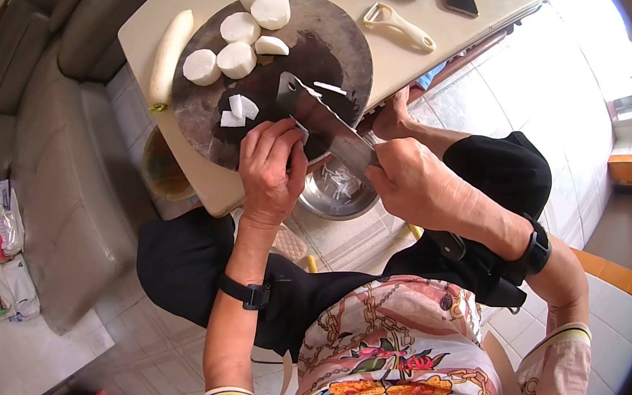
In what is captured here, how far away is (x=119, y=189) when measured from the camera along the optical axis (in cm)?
68.7

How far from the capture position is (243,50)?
0.283 metres

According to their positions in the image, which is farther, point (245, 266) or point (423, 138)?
point (423, 138)

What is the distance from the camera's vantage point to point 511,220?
16.8 centimetres

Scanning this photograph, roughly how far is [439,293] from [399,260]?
13.9cm

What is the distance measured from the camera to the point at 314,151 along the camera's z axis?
31.6 cm

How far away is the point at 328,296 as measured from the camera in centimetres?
42.2

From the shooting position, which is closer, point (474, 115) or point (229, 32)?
point (229, 32)

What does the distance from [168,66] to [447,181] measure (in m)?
0.431

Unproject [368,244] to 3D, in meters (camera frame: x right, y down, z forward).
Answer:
(0.181, 0.160, 0.827)

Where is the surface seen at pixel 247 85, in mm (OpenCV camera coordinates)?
(-94, -162, 320)

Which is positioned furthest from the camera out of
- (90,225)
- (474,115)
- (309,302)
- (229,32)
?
(474,115)

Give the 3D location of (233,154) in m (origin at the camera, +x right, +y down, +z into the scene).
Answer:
(-0.113, -0.060, 0.325)

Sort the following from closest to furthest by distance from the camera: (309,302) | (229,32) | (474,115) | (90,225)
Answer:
(229,32)
(309,302)
(90,225)
(474,115)

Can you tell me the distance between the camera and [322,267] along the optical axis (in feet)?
2.755

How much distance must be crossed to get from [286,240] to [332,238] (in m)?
0.158

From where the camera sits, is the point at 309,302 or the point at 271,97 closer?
the point at 271,97

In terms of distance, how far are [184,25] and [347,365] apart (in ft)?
1.875

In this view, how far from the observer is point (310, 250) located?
2.754ft

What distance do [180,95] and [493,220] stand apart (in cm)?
43.4

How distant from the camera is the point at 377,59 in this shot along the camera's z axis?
1.098 ft

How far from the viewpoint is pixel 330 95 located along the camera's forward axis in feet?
1.015

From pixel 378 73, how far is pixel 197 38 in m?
0.303
